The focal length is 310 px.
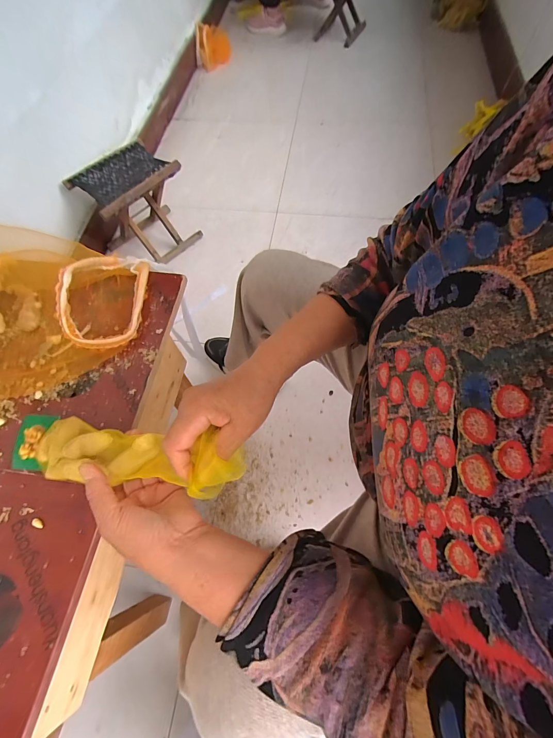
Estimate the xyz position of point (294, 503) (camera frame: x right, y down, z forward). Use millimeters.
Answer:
(45, 333, 777)

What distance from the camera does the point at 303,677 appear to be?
22.1 centimetres

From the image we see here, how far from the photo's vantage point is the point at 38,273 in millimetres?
493

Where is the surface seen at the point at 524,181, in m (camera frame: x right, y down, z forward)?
(0.135, -0.102, 0.171)

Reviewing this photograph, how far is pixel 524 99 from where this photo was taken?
195 millimetres

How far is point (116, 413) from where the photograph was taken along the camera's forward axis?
39.1 cm

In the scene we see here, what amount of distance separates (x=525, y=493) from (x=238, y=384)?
0.679ft

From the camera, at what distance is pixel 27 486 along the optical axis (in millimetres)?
360

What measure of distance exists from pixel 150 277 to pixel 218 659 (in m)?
0.463

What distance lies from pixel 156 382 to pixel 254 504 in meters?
0.432

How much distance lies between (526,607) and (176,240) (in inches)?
49.91

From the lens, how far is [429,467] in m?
0.203

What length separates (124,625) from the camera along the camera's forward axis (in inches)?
21.44

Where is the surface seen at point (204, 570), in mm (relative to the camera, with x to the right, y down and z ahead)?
(-57, 160, 250)

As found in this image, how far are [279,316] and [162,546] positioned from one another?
0.334m

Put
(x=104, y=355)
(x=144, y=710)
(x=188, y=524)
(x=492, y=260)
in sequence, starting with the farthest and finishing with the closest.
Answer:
(x=144, y=710)
(x=104, y=355)
(x=188, y=524)
(x=492, y=260)

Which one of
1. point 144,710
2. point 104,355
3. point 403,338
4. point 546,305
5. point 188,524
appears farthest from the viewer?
point 144,710

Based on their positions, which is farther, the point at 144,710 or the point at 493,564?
the point at 144,710

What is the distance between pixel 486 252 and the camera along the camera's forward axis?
189mm

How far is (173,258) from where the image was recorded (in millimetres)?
1183

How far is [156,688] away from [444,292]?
0.914 m

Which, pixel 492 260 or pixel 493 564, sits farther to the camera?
pixel 492 260

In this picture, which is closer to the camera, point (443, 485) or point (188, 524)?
point (443, 485)
